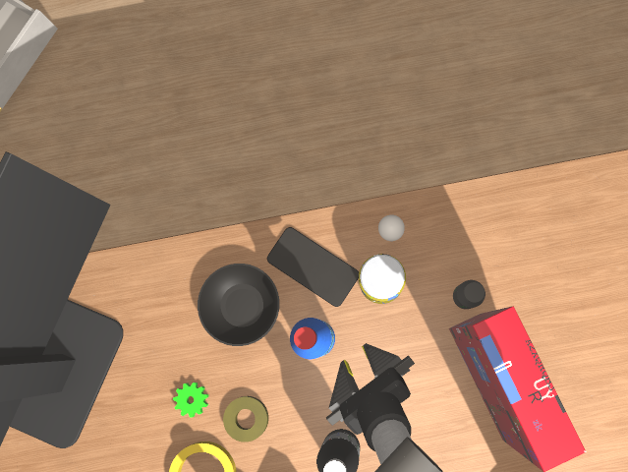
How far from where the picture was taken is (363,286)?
117.2 cm

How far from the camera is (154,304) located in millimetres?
1308

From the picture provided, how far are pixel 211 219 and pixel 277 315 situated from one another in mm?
963

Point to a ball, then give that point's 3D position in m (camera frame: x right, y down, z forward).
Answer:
(391,227), at (0.124, -0.013, 1.253)

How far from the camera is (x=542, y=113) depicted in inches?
84.46

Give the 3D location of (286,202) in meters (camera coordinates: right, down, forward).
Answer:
(-0.075, -0.093, 2.165)

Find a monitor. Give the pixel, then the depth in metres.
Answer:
(18, 320), 1.096 metres

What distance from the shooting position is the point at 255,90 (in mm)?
2213

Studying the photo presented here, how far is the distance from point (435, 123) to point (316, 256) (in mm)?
995

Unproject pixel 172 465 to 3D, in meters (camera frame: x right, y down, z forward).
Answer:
(-0.222, 0.360, 1.249)

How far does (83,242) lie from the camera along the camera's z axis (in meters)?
1.203

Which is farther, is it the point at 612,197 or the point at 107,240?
the point at 107,240

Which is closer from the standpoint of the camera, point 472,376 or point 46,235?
point 46,235

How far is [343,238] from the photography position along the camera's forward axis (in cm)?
130.0

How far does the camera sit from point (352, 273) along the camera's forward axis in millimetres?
1283

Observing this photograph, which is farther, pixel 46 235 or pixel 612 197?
pixel 612 197

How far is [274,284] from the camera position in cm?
125.9

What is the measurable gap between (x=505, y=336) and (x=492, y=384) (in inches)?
4.21

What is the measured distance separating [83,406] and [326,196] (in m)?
1.037
